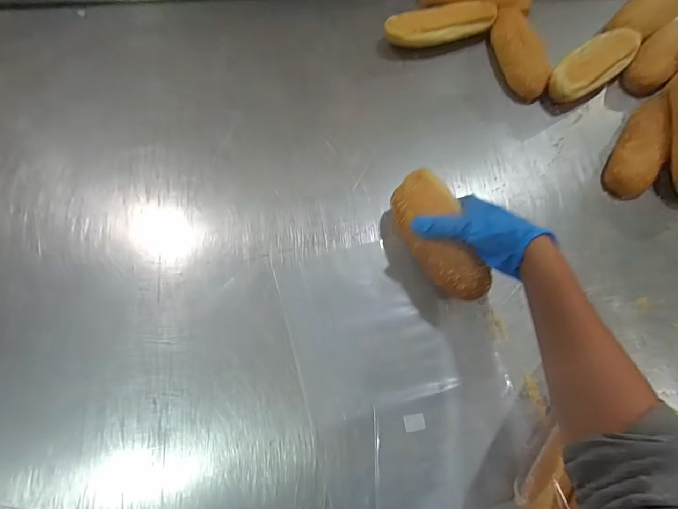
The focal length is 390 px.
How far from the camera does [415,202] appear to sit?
458mm

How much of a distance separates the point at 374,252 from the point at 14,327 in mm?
442

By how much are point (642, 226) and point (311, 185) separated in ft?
1.46

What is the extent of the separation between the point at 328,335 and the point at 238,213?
7.92 inches

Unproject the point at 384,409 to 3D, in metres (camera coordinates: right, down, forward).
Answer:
(0.050, 0.173, 0.435)

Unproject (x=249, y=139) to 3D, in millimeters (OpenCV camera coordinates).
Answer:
(-130, -166, 559)

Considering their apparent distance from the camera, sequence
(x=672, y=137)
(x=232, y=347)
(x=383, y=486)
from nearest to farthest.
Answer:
1. (x=383, y=486)
2. (x=232, y=347)
3. (x=672, y=137)

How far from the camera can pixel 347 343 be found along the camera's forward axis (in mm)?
461

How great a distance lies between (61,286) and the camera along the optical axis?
18.54 inches

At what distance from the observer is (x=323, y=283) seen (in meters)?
0.48

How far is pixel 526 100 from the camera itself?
23.04 inches

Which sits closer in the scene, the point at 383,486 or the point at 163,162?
the point at 383,486

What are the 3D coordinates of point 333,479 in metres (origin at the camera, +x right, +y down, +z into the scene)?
(-0.006, 0.237, 0.408)

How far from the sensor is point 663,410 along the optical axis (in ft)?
0.88

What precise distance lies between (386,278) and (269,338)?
0.16m

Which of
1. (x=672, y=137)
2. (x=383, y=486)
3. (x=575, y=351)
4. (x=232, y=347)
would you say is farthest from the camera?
(x=672, y=137)

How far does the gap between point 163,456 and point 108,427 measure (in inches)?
2.79

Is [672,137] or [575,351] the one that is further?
[672,137]

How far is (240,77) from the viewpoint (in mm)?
607

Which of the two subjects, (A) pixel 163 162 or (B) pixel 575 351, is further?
(A) pixel 163 162

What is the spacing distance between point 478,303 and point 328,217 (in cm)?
21.7

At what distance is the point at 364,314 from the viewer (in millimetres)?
472

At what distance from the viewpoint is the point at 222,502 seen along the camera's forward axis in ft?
1.31
